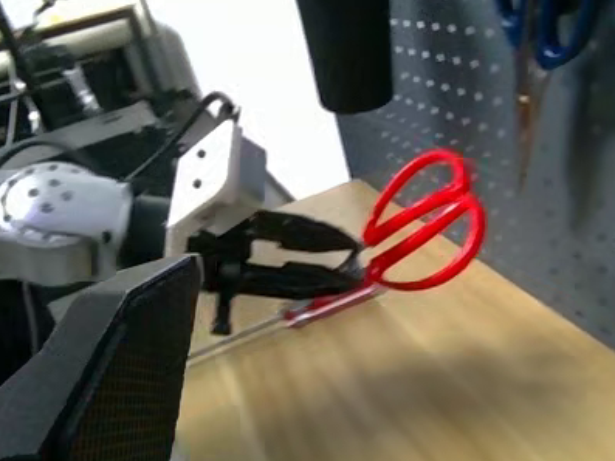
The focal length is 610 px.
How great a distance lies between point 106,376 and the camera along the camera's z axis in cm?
6.9

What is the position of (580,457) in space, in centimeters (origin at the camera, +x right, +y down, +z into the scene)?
(16.0, 13.3, 34.4)

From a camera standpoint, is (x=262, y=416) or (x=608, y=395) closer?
(x=608, y=395)

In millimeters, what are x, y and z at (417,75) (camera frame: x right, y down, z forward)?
(97, -136, 527)

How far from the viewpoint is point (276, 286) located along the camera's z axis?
377mm

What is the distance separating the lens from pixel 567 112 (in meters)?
0.345

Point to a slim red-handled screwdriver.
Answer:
(318,307)

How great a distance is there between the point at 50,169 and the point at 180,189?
3.25 inches

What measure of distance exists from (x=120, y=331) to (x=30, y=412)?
1.3 cm

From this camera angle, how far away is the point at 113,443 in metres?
0.070

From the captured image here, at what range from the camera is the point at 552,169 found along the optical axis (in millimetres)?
386

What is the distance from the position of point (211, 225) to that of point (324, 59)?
0.635 feet

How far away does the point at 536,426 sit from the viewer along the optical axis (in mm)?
374

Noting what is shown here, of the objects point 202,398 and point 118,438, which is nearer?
point 118,438

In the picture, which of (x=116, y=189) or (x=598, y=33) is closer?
(x=598, y=33)

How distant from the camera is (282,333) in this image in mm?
554

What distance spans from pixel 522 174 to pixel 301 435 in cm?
24.1

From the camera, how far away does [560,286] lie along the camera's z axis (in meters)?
0.431
